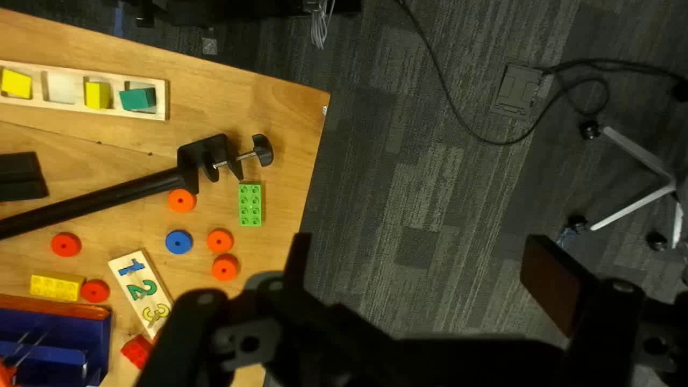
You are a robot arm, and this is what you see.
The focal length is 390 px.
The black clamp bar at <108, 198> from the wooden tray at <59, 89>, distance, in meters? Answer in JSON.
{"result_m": 0.153}

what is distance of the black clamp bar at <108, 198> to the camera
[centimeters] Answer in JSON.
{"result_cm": 53.2}

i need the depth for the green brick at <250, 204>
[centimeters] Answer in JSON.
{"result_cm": 57.1}

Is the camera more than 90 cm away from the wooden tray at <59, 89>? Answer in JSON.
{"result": false}

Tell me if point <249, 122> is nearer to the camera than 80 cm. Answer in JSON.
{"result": true}

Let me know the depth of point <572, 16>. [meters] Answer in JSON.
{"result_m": 1.361}

